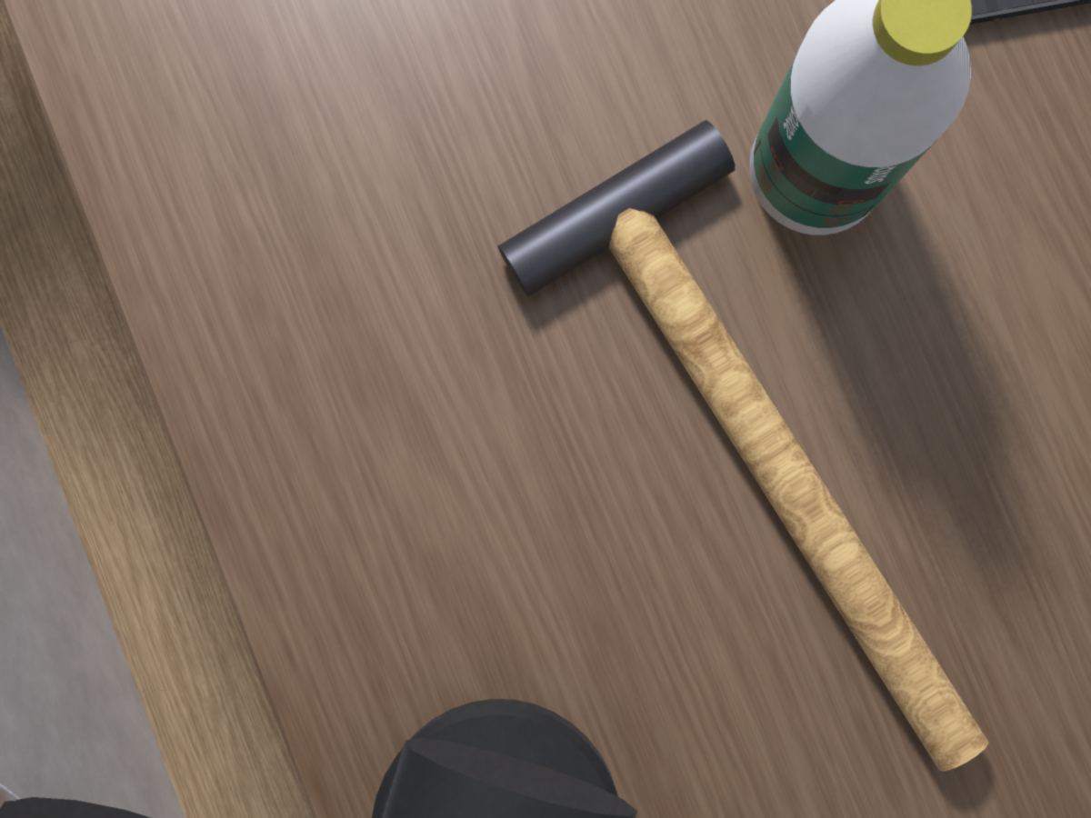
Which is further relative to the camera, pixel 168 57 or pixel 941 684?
pixel 168 57

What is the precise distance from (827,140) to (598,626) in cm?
24.3

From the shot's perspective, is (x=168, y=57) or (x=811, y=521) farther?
(x=168, y=57)

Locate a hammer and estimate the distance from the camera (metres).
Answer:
(745,412), 0.670 metres

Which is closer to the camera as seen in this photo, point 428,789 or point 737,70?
point 428,789

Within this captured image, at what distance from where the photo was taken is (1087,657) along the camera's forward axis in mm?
684

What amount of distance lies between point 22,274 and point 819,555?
1.033m

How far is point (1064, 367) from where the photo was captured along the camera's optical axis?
2.287 ft

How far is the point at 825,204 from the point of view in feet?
2.118

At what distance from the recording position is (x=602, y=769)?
25.50 inches

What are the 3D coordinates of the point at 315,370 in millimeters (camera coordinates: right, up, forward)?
(-105, 18, 698)

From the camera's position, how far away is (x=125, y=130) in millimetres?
709

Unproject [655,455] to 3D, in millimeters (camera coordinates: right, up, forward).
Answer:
(50, -21, 693)

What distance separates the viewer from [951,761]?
657 millimetres

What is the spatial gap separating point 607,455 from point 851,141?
0.197 metres

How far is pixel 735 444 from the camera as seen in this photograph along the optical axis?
679 mm

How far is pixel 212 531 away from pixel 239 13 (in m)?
0.242

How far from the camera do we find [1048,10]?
2.341 ft
